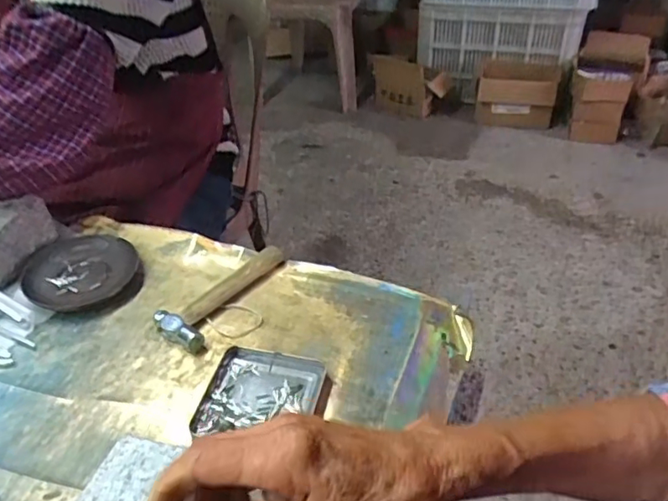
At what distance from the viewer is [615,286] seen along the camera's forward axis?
1.38 m

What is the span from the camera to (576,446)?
0.955ft

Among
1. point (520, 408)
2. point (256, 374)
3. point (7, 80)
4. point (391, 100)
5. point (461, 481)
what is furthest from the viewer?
point (391, 100)

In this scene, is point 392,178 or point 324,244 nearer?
point 324,244

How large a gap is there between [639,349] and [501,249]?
43.5cm

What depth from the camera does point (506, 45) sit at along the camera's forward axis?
7.480 ft

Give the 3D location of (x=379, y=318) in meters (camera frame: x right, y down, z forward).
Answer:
(0.045, 0.068, 0.563)

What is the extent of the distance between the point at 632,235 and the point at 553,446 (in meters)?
1.45

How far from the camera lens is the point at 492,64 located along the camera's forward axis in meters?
2.35

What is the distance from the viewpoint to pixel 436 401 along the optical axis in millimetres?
502

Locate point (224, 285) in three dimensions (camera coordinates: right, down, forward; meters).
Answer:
(-0.115, 0.036, 0.592)

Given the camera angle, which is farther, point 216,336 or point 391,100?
point 391,100

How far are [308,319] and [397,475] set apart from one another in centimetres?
33.6

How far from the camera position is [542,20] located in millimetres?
2069

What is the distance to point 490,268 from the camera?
1.48m

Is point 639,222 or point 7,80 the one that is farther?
point 639,222

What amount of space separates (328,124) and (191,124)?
172.7 cm

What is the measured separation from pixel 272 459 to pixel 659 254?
1.52 metres

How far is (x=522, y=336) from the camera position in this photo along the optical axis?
1276 mm

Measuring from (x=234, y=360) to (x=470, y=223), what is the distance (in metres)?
1.23

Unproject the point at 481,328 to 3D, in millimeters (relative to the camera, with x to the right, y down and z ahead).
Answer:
(337, 179, 1297)

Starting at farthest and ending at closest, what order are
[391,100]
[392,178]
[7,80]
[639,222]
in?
[391,100] > [392,178] > [639,222] > [7,80]

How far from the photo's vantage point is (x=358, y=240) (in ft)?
5.49
